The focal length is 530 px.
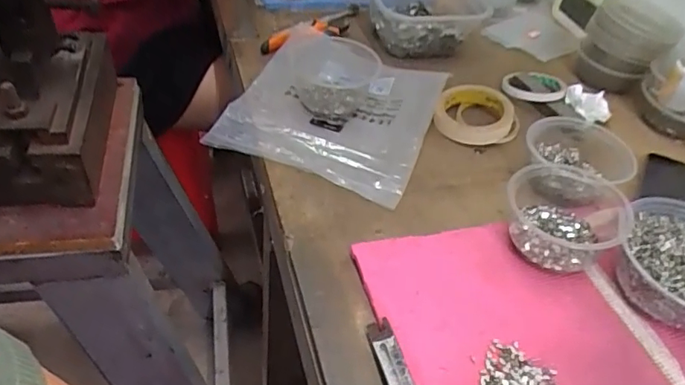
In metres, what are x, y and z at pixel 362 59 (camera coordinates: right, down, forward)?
(0.027, -0.183, 0.736)

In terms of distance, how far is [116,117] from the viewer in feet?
2.294

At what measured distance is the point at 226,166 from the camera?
4.685 ft

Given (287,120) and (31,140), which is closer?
(31,140)

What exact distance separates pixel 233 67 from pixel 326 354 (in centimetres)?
47.3

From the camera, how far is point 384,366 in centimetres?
43.0

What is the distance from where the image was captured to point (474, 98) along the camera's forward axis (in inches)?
27.41

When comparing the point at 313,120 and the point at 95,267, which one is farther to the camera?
the point at 313,120

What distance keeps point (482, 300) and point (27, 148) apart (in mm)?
456

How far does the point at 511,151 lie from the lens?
664 mm

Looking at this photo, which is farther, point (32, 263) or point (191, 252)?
point (191, 252)

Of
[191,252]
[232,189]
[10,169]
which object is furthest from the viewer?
[232,189]

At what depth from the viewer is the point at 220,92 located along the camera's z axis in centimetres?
96.7

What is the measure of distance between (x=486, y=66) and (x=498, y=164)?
0.829ft

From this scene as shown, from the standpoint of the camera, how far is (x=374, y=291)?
48.3 cm

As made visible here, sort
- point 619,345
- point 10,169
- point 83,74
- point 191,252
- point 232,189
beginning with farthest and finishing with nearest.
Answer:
1. point 232,189
2. point 191,252
3. point 83,74
4. point 10,169
5. point 619,345

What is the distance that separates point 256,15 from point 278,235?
432 mm

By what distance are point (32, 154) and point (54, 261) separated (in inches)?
4.45

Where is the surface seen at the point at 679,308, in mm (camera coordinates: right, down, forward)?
(284, 98, 450)

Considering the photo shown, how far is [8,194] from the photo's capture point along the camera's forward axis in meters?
0.549

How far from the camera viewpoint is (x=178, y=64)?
1.052m

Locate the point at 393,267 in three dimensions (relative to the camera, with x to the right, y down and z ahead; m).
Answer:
(0.048, 0.070, 0.499)

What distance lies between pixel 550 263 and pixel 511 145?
0.670ft
